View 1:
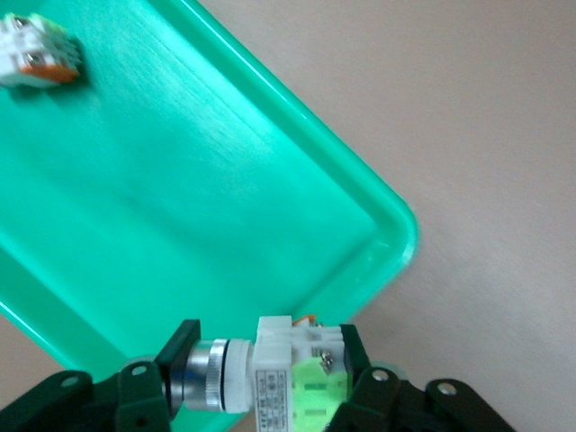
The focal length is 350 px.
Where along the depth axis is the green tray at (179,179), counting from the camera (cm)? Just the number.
24.4
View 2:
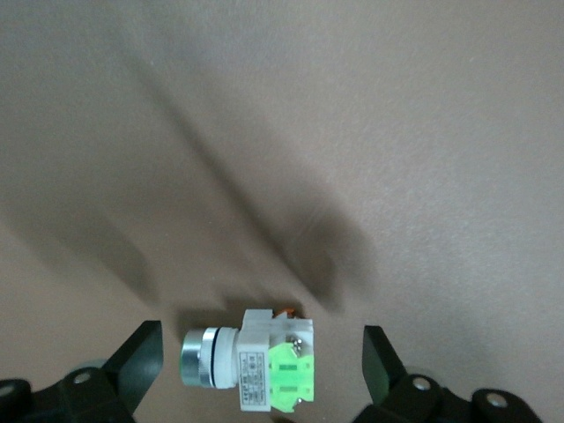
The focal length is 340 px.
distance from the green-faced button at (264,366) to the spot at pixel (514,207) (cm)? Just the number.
13.1
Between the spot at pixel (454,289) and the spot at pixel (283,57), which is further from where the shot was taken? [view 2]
spot at pixel (454,289)
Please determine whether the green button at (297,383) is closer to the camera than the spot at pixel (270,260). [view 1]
yes
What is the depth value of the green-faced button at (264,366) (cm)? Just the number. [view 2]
14.6
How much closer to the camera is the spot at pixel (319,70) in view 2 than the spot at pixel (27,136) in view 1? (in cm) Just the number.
10.7
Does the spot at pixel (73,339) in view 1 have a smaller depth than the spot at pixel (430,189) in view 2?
no
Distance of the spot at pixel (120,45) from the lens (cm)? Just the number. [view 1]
23.2
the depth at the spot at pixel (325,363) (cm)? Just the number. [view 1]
12.5
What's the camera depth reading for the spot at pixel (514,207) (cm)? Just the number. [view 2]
15.3
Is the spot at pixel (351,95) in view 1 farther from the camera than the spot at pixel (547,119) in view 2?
yes
